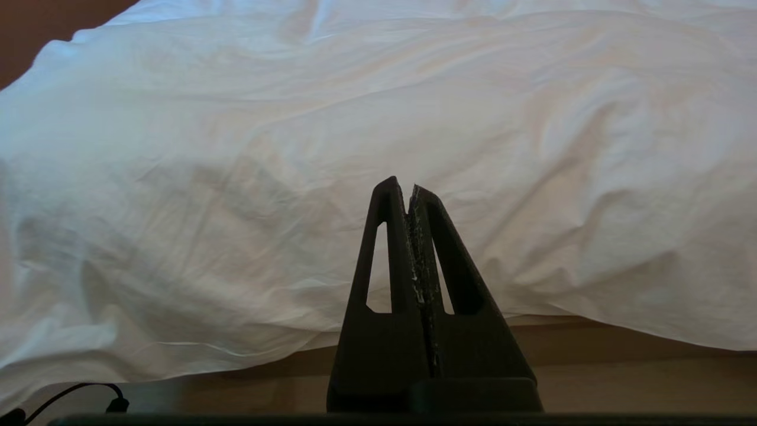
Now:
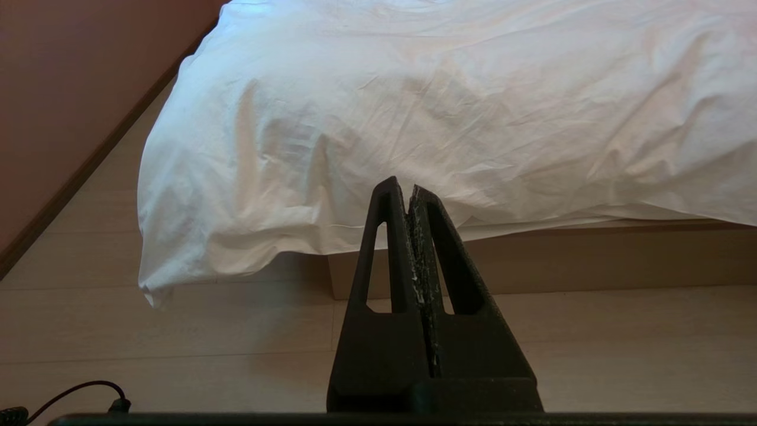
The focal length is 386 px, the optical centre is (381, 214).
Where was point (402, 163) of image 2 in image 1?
[199, 280]
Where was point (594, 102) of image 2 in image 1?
[457, 198]
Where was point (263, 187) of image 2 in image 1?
[27, 303]
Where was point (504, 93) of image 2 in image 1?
[333, 187]
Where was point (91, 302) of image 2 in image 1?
out of view
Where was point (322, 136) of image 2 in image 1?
[87, 244]
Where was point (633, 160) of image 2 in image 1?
[522, 269]
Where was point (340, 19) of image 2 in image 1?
[159, 72]
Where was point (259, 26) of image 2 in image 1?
[53, 80]
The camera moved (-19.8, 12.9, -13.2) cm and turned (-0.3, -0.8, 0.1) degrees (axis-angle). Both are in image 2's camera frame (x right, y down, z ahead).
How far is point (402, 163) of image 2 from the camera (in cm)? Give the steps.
Match in image 1: (199, 280)
Lens distortion: small
With the camera's turn undone = (199, 280) rotated by (0.3, 0.8, -0.1) degrees = (206, 278)
Shift in x = 206 − 402 = -196 px
Pixels from centre = 206 − 381 = -175 px
Depth = (focal length × move right − pixels from centre × move ahead) / shift = (386 × (-19.8) − (-175) × (-13.2)) / (-196) = (-7642.8 − 2310) / (-196) = -9952.8 / (-196) = 50.8 cm
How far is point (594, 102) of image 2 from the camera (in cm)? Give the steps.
Match in image 1: (457, 198)
Lens distortion: small
With the camera's turn undone = (457, 198) rotated by (0.3, 0.8, -0.1) degrees = (463, 196)
Shift in x = 463 − 594 = -131 px
Pixels from centre = 463 − 381 = 82 px
Depth = (focal length × move right − pixels from centre × move ahead) / shift = (386 × (-19.8) − 82 × (-13.2)) / (-131) = (-7642.8 − (-1082.4)) / (-131) = -6560.4 / (-131) = 50.1 cm
